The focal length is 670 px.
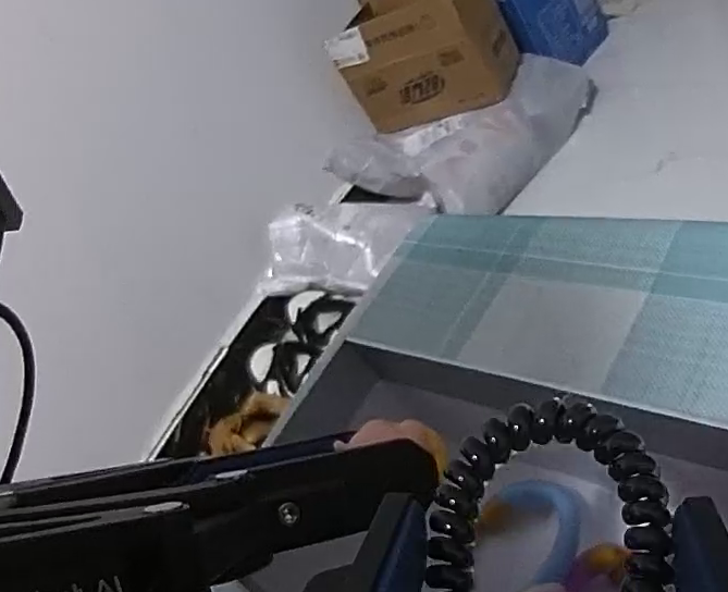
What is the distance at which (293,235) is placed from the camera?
114.8 centimetres

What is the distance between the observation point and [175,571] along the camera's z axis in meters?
0.10

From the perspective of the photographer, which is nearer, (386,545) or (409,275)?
(386,545)

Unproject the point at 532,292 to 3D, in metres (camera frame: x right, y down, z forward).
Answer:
(0.078, -0.002, 0.305)

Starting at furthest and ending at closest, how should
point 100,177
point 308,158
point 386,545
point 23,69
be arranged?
point 308,158, point 100,177, point 23,69, point 386,545

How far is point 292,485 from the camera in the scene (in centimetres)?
13.3

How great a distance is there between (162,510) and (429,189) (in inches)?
40.19

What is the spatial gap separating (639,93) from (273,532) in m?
1.21

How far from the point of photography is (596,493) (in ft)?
0.68

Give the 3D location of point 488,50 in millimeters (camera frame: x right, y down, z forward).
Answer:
(191, -416, 1068)

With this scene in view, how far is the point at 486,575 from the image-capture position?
0.21 meters

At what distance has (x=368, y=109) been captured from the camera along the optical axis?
3.970 feet

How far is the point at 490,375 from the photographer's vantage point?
0.657 ft

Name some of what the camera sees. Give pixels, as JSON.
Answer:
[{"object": "black spiral hair tie", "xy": [453, 560]}, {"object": "blue ring", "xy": [553, 506]}]

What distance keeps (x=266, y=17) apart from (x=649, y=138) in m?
0.71

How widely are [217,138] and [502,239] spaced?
2.859 feet

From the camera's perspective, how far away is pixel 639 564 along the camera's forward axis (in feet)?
0.33

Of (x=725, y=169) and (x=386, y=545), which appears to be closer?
(x=386, y=545)
